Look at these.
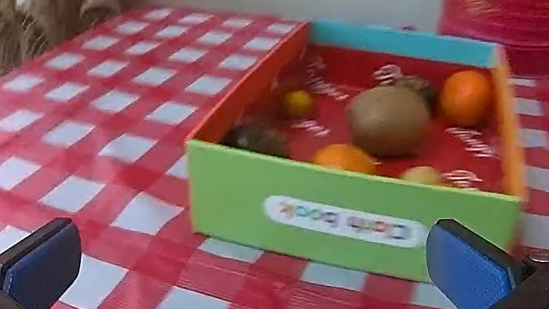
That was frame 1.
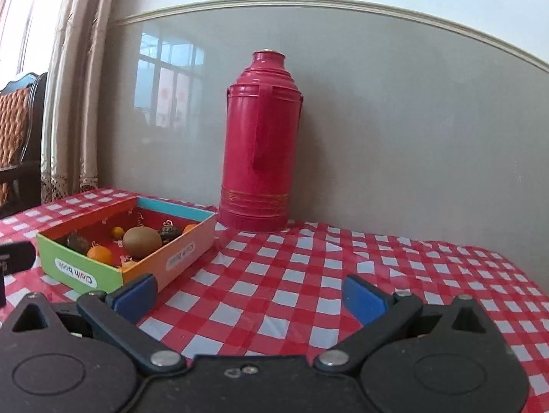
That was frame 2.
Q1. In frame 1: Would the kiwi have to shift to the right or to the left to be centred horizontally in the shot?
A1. left

